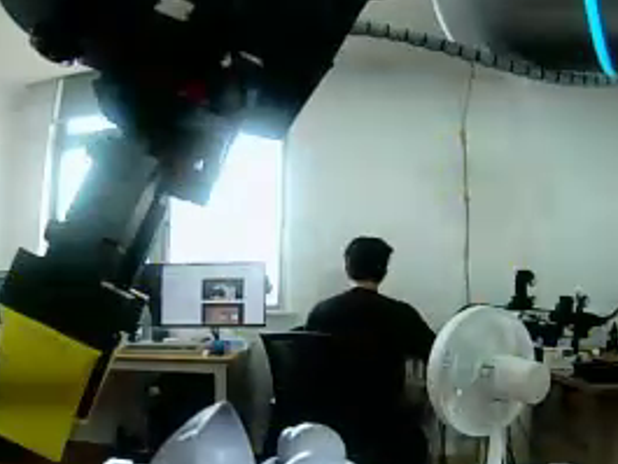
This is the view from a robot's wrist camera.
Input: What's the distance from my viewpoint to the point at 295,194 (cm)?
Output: ~297.9 cm.
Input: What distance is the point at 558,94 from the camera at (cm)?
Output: ~293.6 cm.
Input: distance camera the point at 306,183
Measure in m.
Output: ~2.983 m.
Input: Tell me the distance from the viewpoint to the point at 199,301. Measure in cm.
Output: ~251.3 cm.
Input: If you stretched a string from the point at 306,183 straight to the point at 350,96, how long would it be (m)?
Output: ~0.628 m.
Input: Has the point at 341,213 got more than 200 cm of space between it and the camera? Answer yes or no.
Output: Yes.
